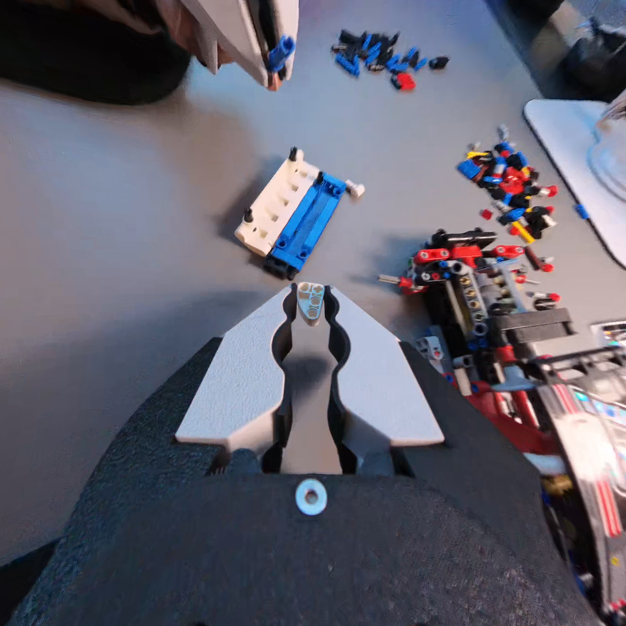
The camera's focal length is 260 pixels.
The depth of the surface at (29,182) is 0.17 m.
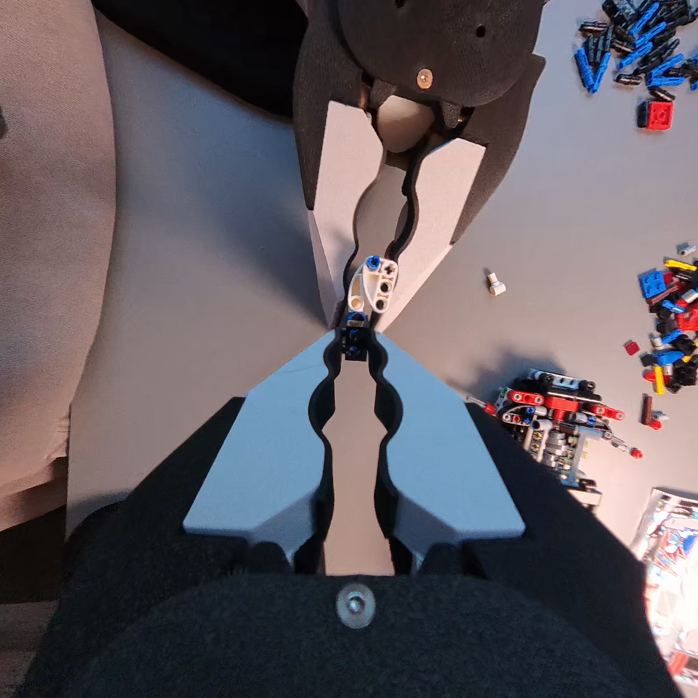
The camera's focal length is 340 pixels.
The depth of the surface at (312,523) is 0.07 m.
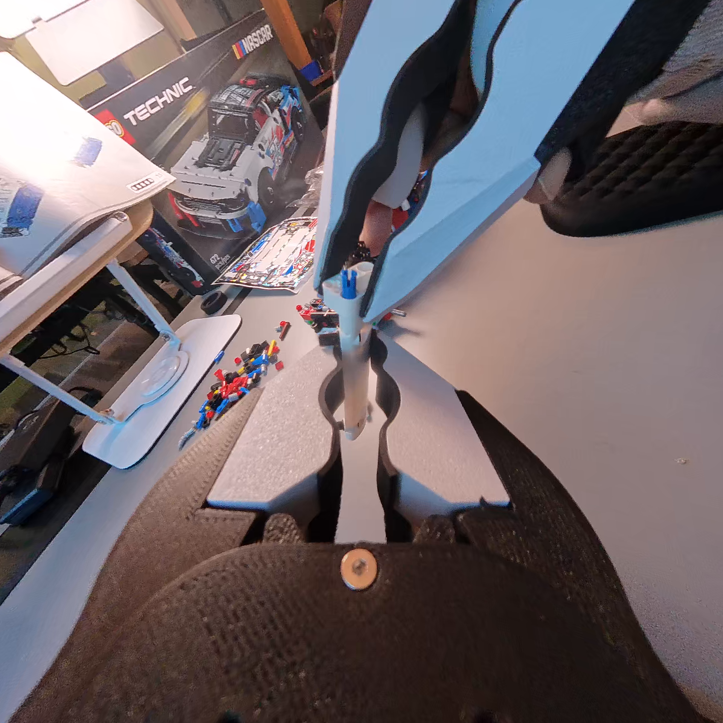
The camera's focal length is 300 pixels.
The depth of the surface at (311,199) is 0.57 m.
